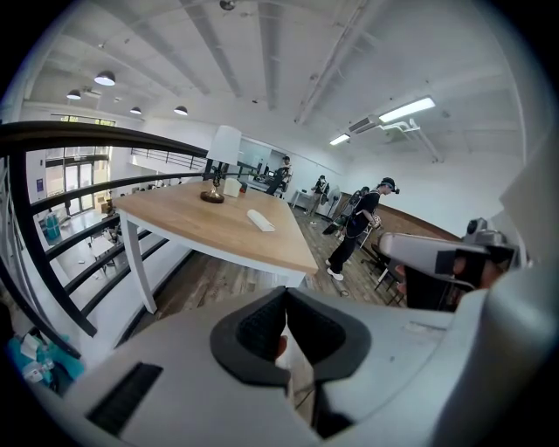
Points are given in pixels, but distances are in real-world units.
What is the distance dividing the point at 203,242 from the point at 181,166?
5.673 meters

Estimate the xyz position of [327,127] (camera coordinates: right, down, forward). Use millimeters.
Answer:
(1701, -3510, 4078)

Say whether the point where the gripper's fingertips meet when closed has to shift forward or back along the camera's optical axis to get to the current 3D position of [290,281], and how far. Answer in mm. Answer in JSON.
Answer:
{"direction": "forward", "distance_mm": 335}

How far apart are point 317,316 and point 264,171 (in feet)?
18.560

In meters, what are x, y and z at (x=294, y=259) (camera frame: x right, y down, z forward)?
(0.047, 0.122, 0.428)

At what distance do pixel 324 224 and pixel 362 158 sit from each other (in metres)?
3.015

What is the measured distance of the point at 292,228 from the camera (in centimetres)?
69.8

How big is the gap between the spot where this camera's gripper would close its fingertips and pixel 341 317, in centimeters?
5.6

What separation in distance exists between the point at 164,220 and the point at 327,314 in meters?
0.492

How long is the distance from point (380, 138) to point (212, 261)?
4679 millimetres

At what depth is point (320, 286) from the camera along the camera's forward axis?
4.930 feet

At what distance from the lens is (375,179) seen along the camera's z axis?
355.9 cm

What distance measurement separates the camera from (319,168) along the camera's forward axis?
16.817ft

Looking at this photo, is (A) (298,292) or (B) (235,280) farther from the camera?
(B) (235,280)

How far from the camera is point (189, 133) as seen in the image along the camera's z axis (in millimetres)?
4119

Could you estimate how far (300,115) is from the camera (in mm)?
3846

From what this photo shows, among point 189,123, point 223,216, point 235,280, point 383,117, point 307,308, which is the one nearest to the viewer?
point 307,308

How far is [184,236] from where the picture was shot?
35.4cm

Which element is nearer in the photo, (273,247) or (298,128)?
(273,247)

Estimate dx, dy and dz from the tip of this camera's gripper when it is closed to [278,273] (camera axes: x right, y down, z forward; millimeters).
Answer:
(-16, 117, 317)

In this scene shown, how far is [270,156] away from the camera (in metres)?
5.049

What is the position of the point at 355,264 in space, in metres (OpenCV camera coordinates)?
(1.512, 0.834, 2.417)

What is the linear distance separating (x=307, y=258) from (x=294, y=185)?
5190 mm

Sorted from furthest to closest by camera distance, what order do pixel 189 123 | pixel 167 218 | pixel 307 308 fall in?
pixel 189 123
pixel 167 218
pixel 307 308

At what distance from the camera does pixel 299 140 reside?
4.740m

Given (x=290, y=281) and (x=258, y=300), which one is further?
(x=290, y=281)

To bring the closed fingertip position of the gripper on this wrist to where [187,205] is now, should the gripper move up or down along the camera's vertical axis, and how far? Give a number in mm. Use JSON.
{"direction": "up", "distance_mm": 130}
